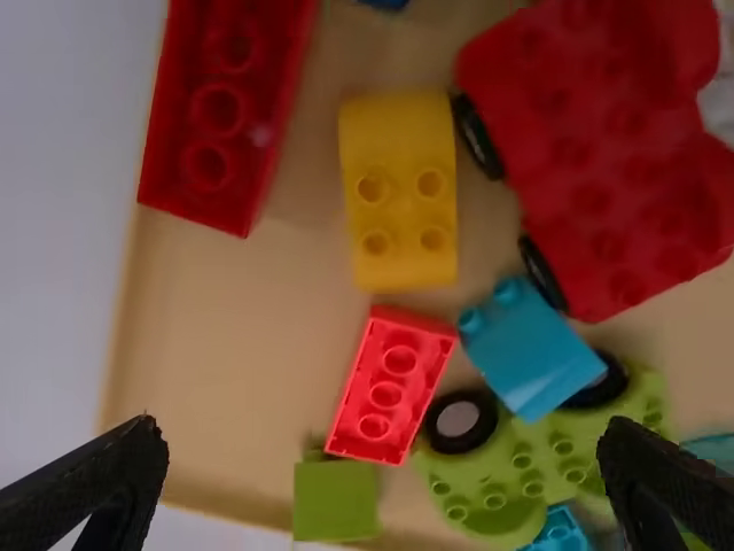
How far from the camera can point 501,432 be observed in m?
0.16

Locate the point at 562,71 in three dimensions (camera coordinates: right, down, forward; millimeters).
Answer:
(49, -55, 117)

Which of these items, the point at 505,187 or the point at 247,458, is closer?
the point at 505,187

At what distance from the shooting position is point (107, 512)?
0.268 feet

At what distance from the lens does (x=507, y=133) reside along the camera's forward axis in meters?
0.12

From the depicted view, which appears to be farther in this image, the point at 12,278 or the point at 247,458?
the point at 247,458

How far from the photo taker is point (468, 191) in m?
0.15

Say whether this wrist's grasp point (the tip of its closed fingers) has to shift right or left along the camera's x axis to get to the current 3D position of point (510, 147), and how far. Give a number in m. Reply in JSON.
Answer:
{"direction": "right", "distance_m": 0.035}

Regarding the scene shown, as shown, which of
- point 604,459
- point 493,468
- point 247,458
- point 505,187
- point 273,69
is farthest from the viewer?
point 247,458

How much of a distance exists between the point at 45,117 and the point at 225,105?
65 millimetres

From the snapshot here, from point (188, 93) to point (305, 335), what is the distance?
0.302ft

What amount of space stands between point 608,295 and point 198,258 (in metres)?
0.14

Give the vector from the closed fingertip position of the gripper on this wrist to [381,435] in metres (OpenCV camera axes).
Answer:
(0.001, 0.027, 0.083)

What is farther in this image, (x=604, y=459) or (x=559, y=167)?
(x=559, y=167)

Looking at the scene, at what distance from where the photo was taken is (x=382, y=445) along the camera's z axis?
0.18 meters

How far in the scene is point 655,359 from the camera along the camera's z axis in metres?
0.18

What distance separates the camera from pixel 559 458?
0.557 ft

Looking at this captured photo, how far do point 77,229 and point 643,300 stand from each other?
192 millimetres

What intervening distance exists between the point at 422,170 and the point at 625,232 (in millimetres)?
65

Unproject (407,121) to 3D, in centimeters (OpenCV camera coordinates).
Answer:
(0.9, -4.5, 12.7)

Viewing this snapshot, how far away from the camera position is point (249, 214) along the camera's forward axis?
12.9 cm

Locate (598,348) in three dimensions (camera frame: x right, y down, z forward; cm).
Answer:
(8.7, 2.7, 17.5)

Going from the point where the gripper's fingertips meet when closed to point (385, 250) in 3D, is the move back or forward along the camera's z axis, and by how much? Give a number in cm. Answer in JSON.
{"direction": "forward", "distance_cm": 4.1}

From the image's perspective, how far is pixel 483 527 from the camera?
181 millimetres

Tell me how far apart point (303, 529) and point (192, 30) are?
178mm

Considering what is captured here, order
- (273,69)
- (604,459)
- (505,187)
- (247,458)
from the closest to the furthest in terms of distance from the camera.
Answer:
(604,459) < (273,69) < (505,187) < (247,458)

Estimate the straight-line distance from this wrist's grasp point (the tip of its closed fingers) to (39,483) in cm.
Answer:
5.8
